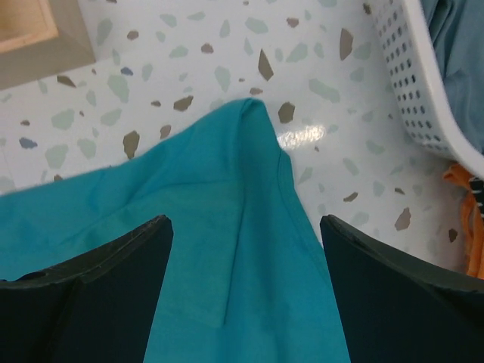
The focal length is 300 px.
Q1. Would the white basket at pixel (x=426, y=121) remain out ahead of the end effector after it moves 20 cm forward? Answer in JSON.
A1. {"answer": false}

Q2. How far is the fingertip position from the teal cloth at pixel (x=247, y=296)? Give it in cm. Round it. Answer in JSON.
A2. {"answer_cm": 15}

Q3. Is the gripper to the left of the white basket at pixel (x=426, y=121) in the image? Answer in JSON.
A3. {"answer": true}

